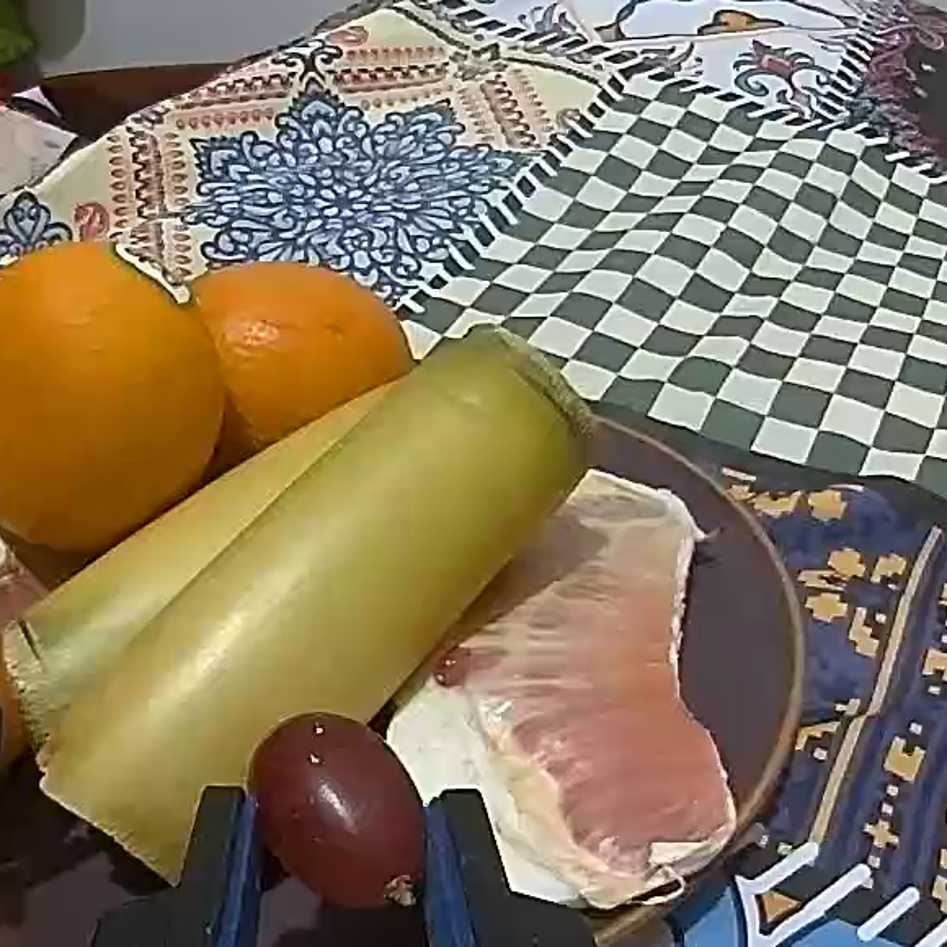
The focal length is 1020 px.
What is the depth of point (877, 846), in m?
0.151
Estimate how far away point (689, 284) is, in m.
0.291
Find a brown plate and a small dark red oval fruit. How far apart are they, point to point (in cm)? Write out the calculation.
Brown plate: at (17, 879), depth ≈ 15.8 cm
Small dark red oval fruit: at (335, 797), depth ≈ 11.7 cm
Offset in the image plane ≈ 5.8 cm
Depth offset = 15.8 - 11.7 = 4.1 cm
Total distance = √(offset in the image plane² + depth offset²) = √(5.8² + 4.1²) = 7.1 cm
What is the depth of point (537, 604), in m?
0.177
